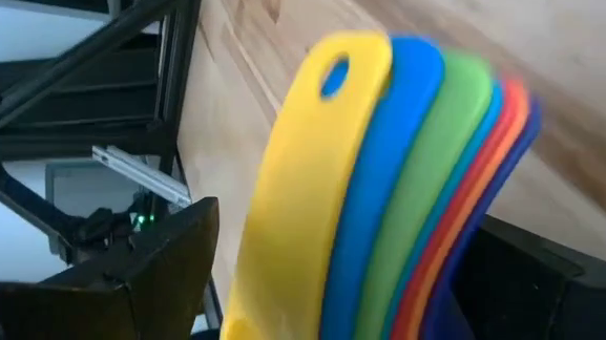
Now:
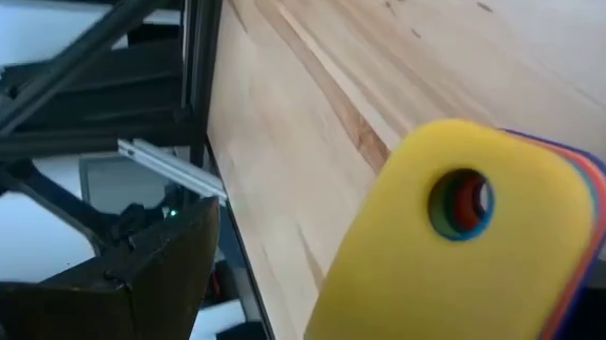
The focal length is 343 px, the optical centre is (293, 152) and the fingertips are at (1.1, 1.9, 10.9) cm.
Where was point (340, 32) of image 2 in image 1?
[280, 74]
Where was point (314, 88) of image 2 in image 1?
[261, 115]
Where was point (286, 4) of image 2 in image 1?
[244, 45]
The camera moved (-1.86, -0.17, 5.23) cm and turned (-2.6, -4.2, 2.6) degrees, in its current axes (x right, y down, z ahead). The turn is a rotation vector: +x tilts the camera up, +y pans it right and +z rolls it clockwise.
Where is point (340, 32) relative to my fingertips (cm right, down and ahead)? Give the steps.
In image 1: (280, 74)
Lens distortion: small
With the camera's turn undone = (280, 74) rotated by (2.6, 4.2, -2.6) degrees = (301, 58)
Parallax in x = 301 - 340 = -39 px
Pixels from centre = 301 - 293 = 8 px
Depth = (focal length × move right - pixels from centre × move ahead) / parallax = (343 × (-1.86) - 8 × 5.23) / (-39) = (-637.98 - 41.84) / (-39) = -679.82 / (-39) = 17.4 cm
Right of the camera = (x - centre x) × depth / focal length = (340 - 293) × 17.4 / 343 = 2.4 cm
Down from the camera = (y - centre y) × depth / focal length = (32 - 152) × 17.4 / 343 = -6.1 cm
From the fingertips = (right, down, depth) - fingertips = (2.4, -6.1, 17.4) - (1.1, 1.9, 10.9) = (1.3, -8.0, 6.5) cm
Between the fingers? no
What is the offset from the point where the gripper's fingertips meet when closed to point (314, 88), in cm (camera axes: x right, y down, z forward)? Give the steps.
In image 1: (261, 115)
Lens distortion: small
With the camera's turn undone = (261, 115) rotated by (2.6, 4.2, -2.6) degrees = (284, 100)
Parallax in x = 284 - 314 = -30 px
Pixels from centre = 284 - 293 = -9 px
Depth = (focal length × move right - pixels from centre × move ahead) / parallax = (343 × (-1.86) - (-9) × 5.23) / (-30) = (-637.98 - (-47.07)) / (-30) = -590.91 / (-30) = 19.7 cm
Right of the camera = (x - centre x) × depth / focal length = (314 - 293) × 19.7 / 343 = 1.2 cm
Down from the camera = (y - centre y) × depth / focal length = (88 - 152) × 19.7 / 343 = -3.7 cm
From the fingertips = (right, down, depth) - fingertips = (1.2, -3.7, 19.7) - (1.1, 1.9, 10.9) = (0.1, -5.6, 8.8) cm
Between the fingers? no
